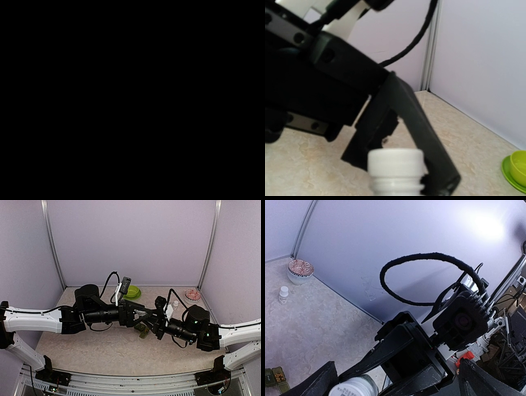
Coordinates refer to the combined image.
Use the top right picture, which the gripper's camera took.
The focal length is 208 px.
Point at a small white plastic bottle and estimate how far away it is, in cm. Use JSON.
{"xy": [395, 167], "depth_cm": 8.0}
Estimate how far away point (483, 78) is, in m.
0.722
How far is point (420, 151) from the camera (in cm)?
9.0
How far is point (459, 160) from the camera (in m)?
0.534
